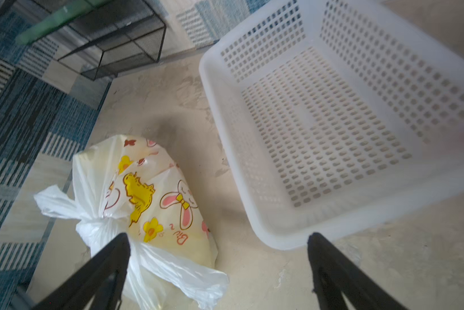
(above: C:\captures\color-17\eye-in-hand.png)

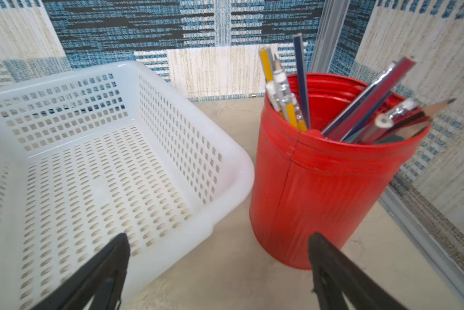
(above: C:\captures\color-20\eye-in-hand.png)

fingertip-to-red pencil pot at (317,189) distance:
0.081 m.
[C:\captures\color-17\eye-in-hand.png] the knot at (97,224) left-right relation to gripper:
Left.
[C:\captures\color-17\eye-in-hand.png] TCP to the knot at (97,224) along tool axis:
0.111 m.
